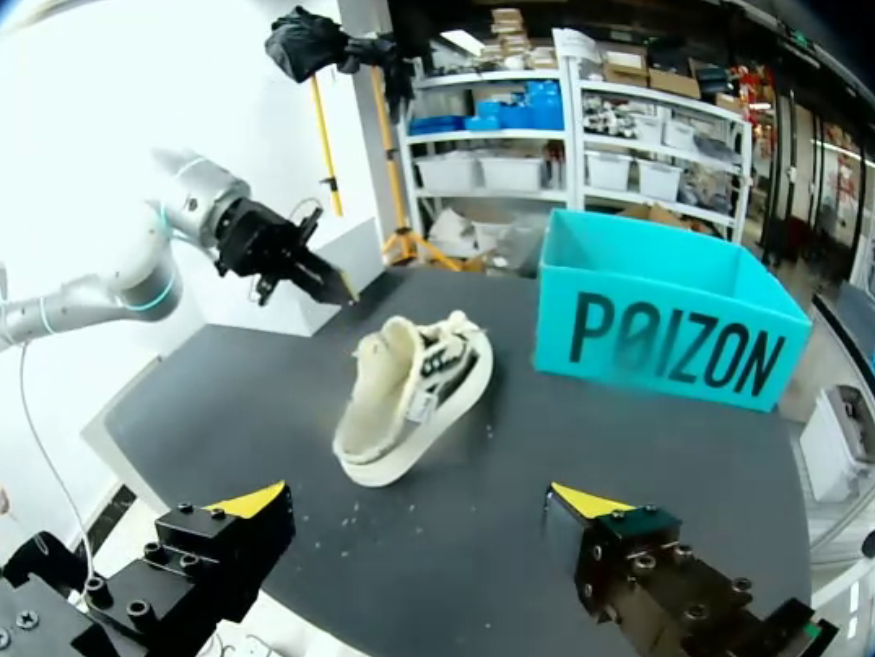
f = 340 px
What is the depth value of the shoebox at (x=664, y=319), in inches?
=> Its depth is about 12.8 inches.
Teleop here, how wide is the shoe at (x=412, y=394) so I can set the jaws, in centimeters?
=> Looks like 14.3 centimeters.
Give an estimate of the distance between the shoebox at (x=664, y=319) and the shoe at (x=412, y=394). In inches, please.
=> I'd say 11.9 inches.
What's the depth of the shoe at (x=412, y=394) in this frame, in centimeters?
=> Its depth is about 34.2 centimeters.
